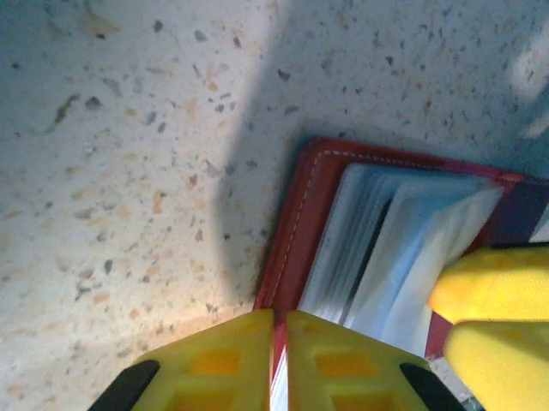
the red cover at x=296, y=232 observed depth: 8 cm
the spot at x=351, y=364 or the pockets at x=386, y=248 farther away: The pockets at x=386, y=248
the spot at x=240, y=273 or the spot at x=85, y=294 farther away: The spot at x=240, y=273
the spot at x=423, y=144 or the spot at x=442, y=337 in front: The spot at x=423, y=144
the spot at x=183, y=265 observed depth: 8 cm
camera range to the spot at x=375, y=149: 9 cm
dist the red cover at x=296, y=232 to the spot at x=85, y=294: 5 cm
